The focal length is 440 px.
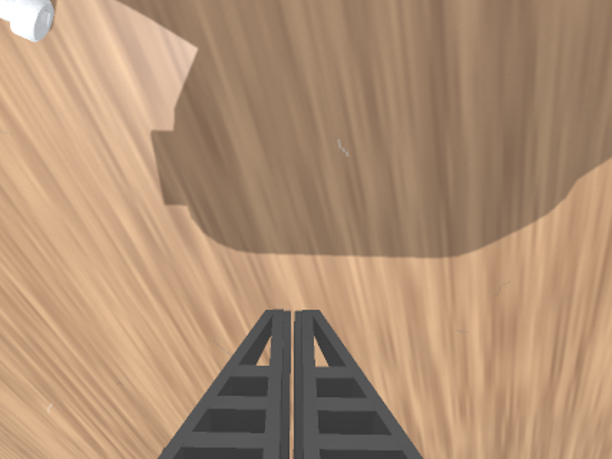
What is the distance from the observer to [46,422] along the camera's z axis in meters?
0.197

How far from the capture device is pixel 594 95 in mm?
102

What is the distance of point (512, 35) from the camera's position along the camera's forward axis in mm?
94

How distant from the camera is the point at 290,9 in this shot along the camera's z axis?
90 mm

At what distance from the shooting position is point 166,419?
19.4cm

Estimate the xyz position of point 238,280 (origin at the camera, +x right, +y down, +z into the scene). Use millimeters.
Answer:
(-22, 15, 141)

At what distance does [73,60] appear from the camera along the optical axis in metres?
0.096

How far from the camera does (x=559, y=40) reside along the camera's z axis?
0.095 meters

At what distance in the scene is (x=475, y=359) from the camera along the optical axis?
0.543 feet

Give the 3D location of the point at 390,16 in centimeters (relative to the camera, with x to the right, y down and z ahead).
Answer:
(1.8, -4.5, 9.1)

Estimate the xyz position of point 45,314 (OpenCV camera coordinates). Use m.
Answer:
(-0.091, 0.029, 0.152)

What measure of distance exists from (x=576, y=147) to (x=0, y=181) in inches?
5.96

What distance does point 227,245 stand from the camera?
0.132 metres
